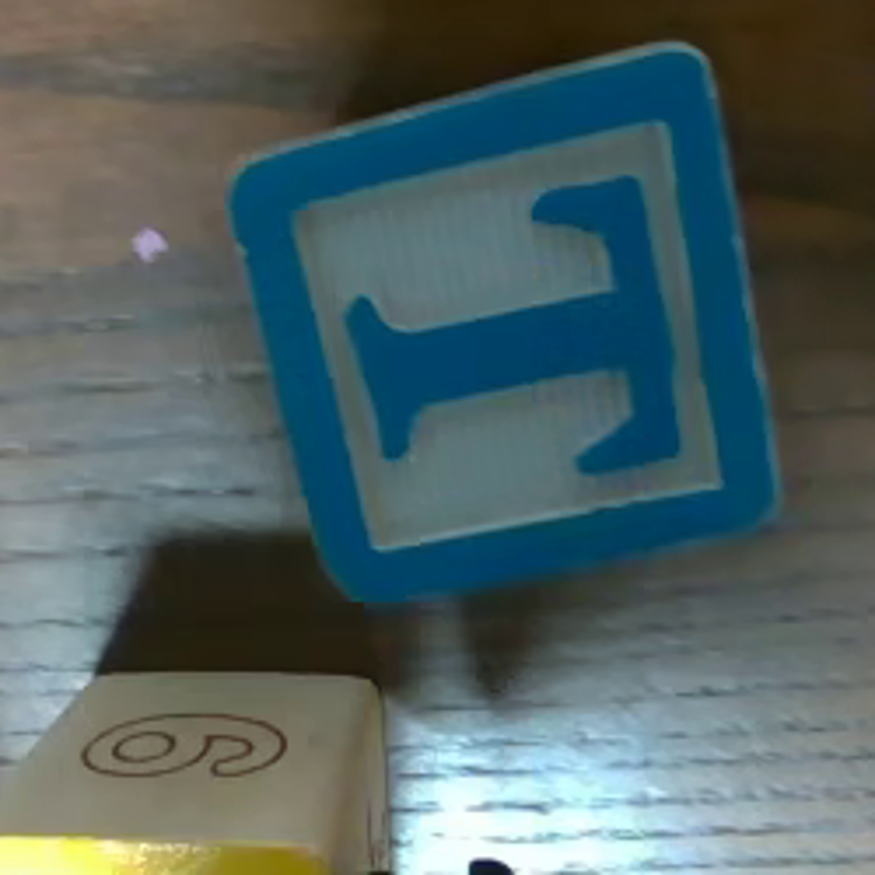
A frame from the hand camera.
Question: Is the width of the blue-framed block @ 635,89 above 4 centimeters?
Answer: nope

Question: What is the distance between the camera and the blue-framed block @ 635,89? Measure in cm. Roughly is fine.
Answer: 7 centimeters

